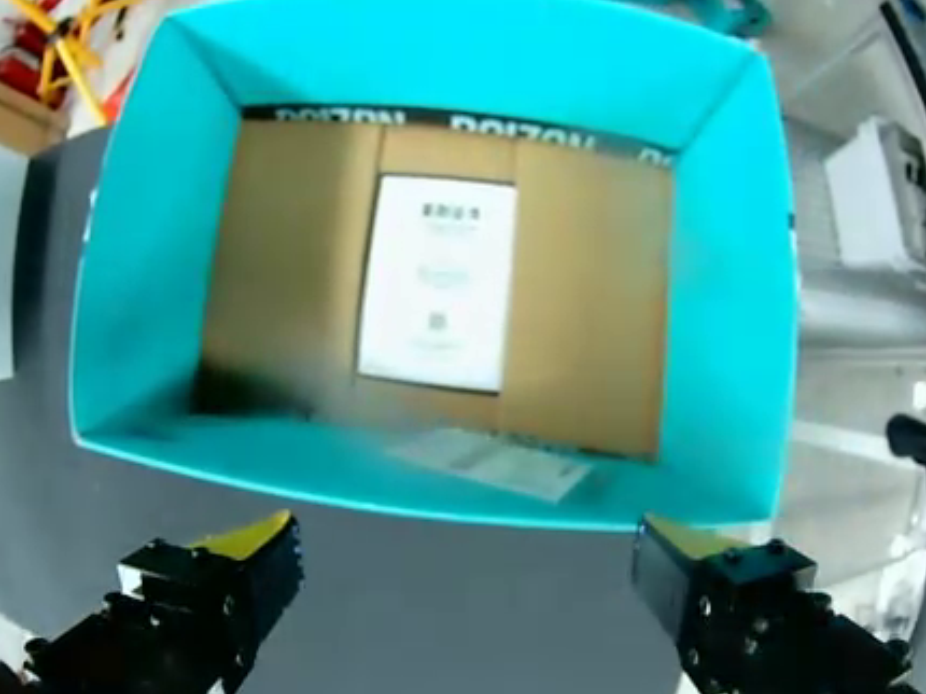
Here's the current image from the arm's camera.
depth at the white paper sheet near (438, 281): 34.3 centimeters
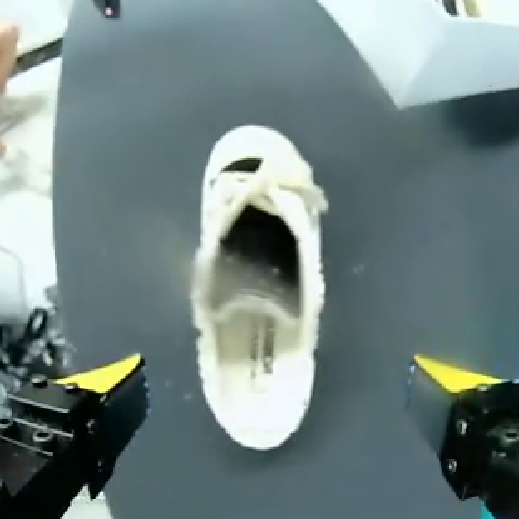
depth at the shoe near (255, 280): 23.3 centimeters
